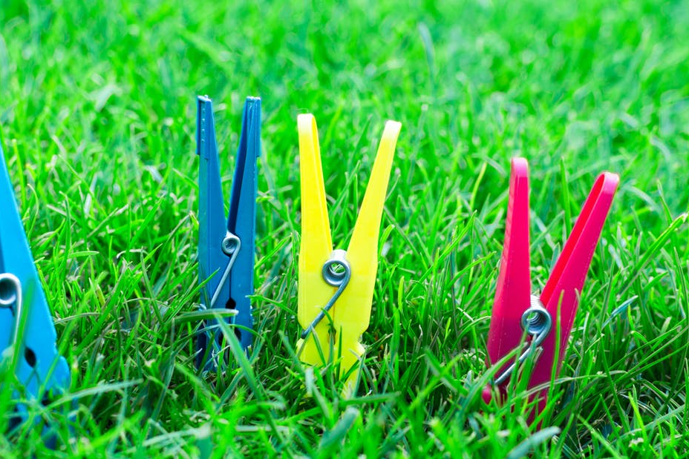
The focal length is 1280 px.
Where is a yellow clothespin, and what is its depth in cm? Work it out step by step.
Location: (338, 269)
Edges: (312, 116), (347, 389)
Size in the image = √((347 − 312)² + (389 − 116)²) = 275 px
True size ≈ 7.1 cm
Distance = focal length × true size ÷ size in the image = 1280 × 7.1 ÷ 275 = 33.0 cm
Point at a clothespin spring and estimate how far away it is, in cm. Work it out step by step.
Location: (332, 278)
Edges: (303, 339), (344, 251)
Size in the image = √((344 − 303)² + (339 − 251)²) = 97 px
True size ≈ 2.5 cm
Distance = focal length × true size ÷ size in the image = 1280 × 2.5 ÷ 97 = 33.0 cm
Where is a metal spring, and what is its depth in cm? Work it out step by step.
Location: (534, 330)
Edges: (499, 385), (543, 304)
Size in the image = √((543 − 499)² + (385 − 304)²) = 92 px
True size ≈ 2.4 cm
Distance = focal length × true size ÷ size in the image = 1280 × 2.4 ÷ 92 = 33.4 cm
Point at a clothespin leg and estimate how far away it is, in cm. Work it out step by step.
Location: (365, 257)
Edges: (347, 385), (389, 121)
Size in the image = √((389 − 347)² + (385 − 121)²) = 267 px
True size ≈ 6.9 cm
Distance = focal length × true size ÷ size in the image = 1280 × 6.9 ÷ 267 = 33.1 cm
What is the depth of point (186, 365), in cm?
34.5
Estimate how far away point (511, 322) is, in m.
0.33
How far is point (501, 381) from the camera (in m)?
0.33
